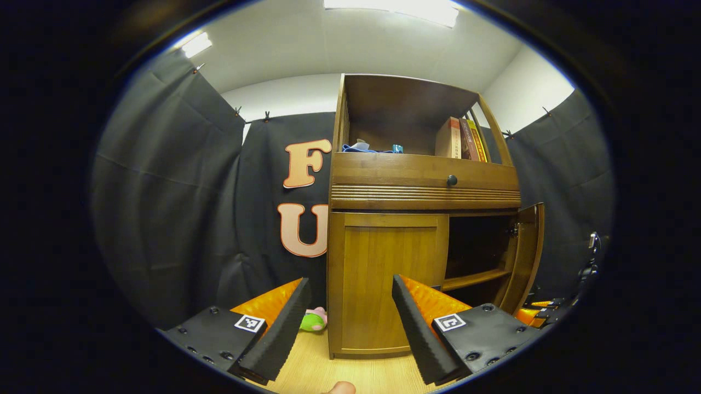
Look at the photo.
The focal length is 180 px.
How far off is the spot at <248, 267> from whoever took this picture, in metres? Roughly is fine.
About 0.79 metres
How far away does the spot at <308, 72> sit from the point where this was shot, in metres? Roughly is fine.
About 1.63 metres
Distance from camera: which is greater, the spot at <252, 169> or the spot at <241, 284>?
The spot at <252, 169>
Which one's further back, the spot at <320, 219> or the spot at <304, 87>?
The spot at <304, 87>
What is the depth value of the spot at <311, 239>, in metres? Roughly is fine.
About 0.81 metres
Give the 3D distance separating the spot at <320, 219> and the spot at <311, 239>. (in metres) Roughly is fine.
About 0.13 metres
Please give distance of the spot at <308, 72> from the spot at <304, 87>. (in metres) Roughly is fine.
About 0.49 metres
